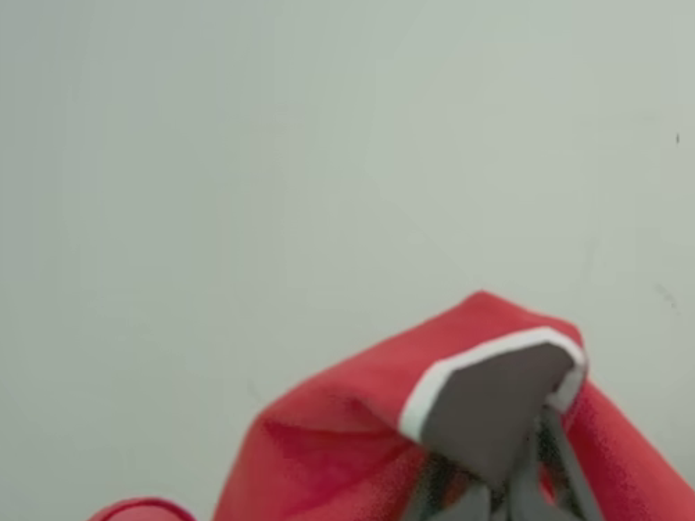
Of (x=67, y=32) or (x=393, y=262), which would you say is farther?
(x=393, y=262)

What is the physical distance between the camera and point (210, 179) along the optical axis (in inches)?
22.17

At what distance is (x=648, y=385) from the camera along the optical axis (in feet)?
2.32

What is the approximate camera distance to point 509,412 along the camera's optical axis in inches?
3.65

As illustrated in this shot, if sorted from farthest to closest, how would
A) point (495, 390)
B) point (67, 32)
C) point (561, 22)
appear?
point (561, 22), point (67, 32), point (495, 390)

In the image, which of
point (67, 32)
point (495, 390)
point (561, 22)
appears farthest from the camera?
point (561, 22)

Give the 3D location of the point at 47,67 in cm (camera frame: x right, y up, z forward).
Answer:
(-19.7, 12.7, 52.5)

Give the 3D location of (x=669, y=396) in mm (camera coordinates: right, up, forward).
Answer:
(367, -152, 719)

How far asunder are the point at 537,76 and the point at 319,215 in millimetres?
224

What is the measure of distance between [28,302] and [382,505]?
1.700 feet

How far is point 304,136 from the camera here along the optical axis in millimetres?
570

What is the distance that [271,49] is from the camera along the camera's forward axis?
0.55 m

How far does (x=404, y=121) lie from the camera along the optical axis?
0.58 meters

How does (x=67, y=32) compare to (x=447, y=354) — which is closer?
(x=447, y=354)

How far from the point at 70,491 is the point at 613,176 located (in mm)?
558

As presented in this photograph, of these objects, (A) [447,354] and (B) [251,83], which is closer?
(A) [447,354]

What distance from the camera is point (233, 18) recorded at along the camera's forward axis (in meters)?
0.54

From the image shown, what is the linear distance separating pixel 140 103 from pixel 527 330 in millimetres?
490

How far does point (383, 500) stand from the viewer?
3.74 inches

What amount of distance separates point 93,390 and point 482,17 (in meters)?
0.43

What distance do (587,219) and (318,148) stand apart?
26.3 centimetres

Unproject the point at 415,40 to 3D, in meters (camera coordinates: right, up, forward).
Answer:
(0.057, 0.174, 0.571)

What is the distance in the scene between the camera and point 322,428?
0.340 feet
